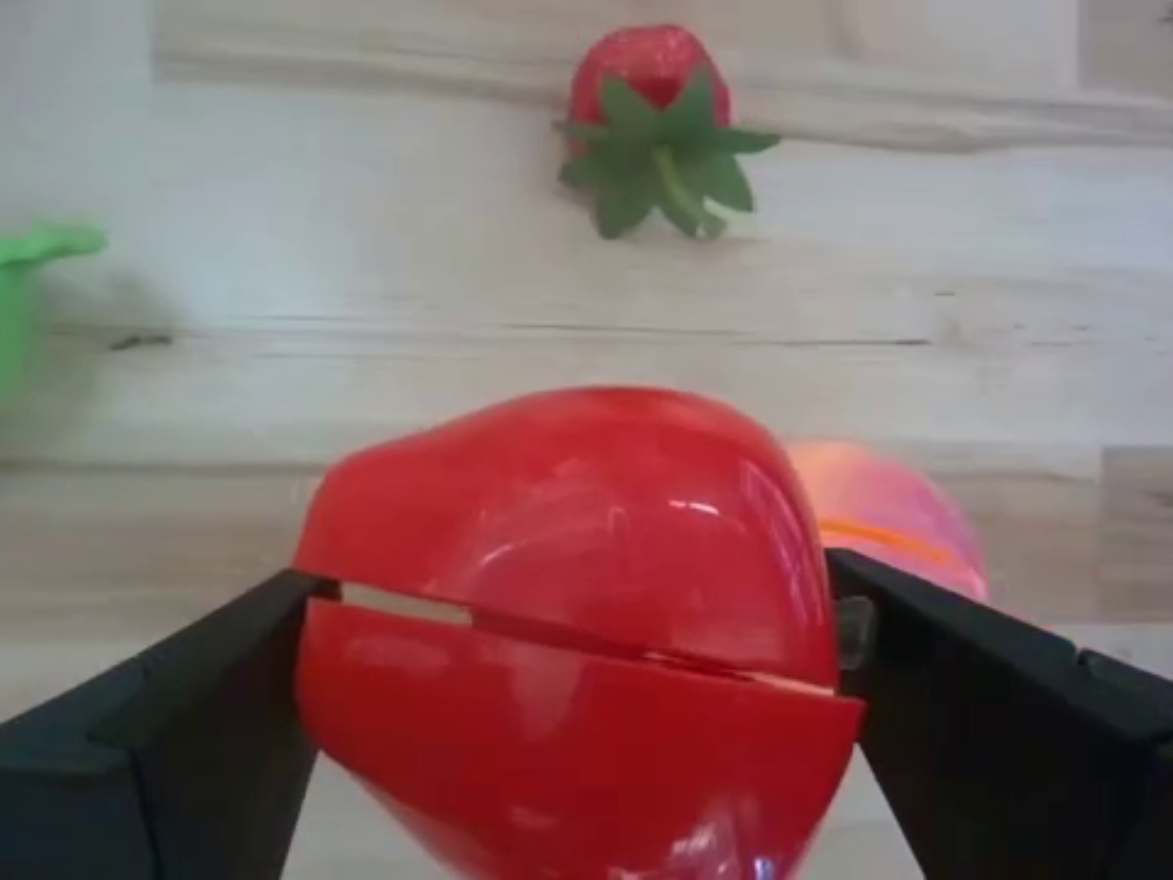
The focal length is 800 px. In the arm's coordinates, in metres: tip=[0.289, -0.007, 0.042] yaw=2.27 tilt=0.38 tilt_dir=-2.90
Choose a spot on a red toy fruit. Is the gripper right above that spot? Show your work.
Red toy fruit: pixel (602, 734)
Where the gripper would land: (580, 581)
Gap right in the image ≈ -0.007 m (as if seen from straight overhead; perspective puts the point's pixel right of the landing spot)
Gap up in the image ≈ -0.008 m
Image right, in the arm's axes = (cos(yaw), sin(yaw)) = (cos(2.27), sin(2.27)) = (-0.644, 0.765)
Image up, in the arm's axes = (-sin(yaw), cos(yaw)) = (-0.765, -0.644)
Move = gap right * image right + gap up * image up = -0.007 * (-0.644, 0.765) + (-0.008) * (-0.765, -0.644) = (0.011, 0.000) m
New position = tip + move = (0.289, -0.007) + (0.011, 0.000) = (0.300, -0.007) m
Length of the move = sqrt(0.011^2 + 0.000^2) = 0.011 m
Lined up (within 0.02 m)? 0.011 < 0.02, so yes
